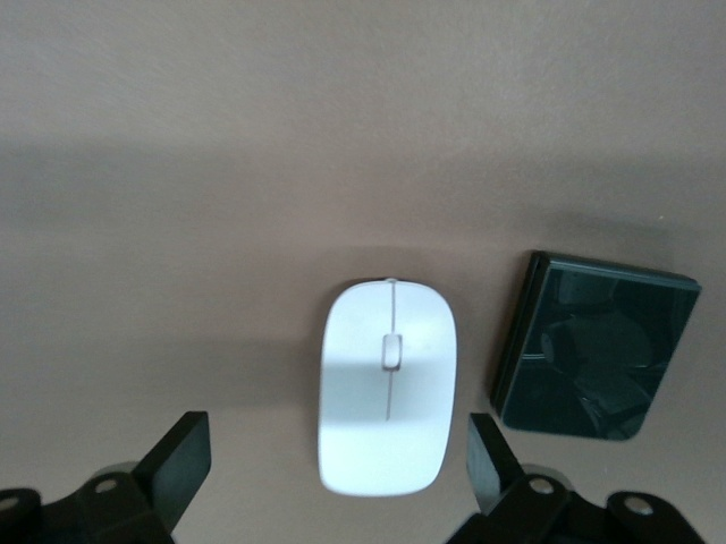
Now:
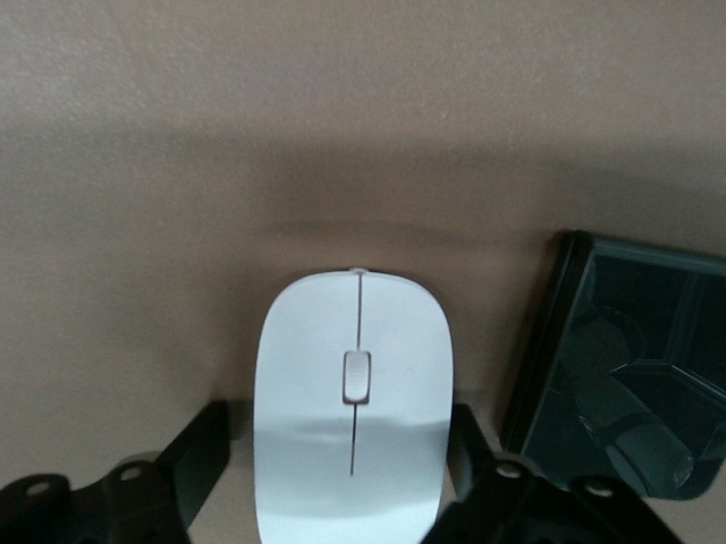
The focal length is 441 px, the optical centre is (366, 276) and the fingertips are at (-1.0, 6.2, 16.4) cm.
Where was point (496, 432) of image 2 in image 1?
[487, 394]
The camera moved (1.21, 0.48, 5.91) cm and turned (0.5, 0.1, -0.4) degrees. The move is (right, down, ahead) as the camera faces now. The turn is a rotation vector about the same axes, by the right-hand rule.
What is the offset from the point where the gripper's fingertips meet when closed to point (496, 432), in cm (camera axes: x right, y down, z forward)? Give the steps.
Match in image 1: (487, 394)
Lens distortion: small
Corrected for the turn = (487, 394) rotated by (-0.5, -0.1, 0.4) degrees = (486, 399)
Parallax in y = 399 - 432 = -33 px
Pixels from centre = 399 - 276 = 123 px
Depth = (focal length * move down - pixels from centre * move ahead) / parallax = (441 * 0.48 - 123 * 5.91) / (-33) = (211.68 - 726.93) / (-33) = -515.25 / (-33) = 15.6 cm
Right of the camera = (x - centre x) * depth / focal length = (496 - 366) * 15.6 / 441 = 4.6 cm
Down from the camera = (y - centre y) * depth / focal length = (432 - 276) * 15.6 / 441 = 5.5 cm
Offset = (right, down, depth) - fingertips = (4.6, 5.5, 15.6) - (-1.0, 6.2, 16.4) = (5.6, -0.7, -0.8) cm
If I closed now, would that point be between the fingertips? no
